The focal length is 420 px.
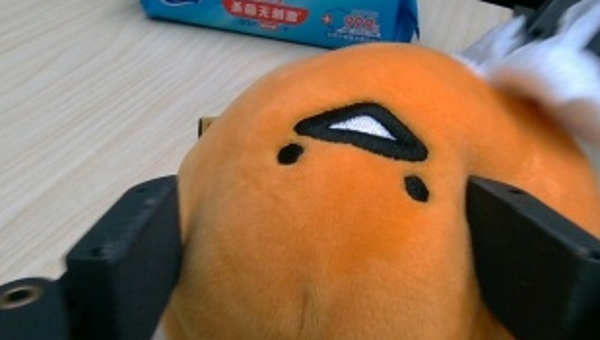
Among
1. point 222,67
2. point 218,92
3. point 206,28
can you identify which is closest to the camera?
point 218,92

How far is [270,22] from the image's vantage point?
0.302 metres

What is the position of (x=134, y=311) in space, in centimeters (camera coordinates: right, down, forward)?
(-2.7, 2.3, 6.8)

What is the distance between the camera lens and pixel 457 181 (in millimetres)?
91

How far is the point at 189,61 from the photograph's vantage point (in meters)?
0.283

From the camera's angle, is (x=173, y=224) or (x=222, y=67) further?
(x=222, y=67)

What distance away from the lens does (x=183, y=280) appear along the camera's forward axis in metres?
0.088

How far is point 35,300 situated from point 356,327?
5.1 centimetres

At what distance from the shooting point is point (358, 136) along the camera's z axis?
0.091 m

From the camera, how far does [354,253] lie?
0.259ft

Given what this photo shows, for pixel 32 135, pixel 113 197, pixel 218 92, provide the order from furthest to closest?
pixel 218 92 → pixel 32 135 → pixel 113 197

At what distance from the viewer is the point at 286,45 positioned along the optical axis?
1.027 feet

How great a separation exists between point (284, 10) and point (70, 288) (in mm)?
267

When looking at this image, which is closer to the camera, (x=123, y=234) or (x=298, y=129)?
(x=123, y=234)

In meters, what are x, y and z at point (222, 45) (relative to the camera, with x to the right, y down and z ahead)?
(-0.056, -0.089, 0.302)

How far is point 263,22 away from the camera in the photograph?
0.992ft

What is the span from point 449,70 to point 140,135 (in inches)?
6.71

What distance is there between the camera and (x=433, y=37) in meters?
0.357

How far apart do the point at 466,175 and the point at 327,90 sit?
37 millimetres

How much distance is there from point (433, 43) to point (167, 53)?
0.210 meters

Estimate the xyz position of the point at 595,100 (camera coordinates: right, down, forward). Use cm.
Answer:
(7.0, -1.7, 10.3)

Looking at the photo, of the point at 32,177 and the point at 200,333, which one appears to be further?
the point at 32,177

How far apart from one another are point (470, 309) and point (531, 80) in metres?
0.059
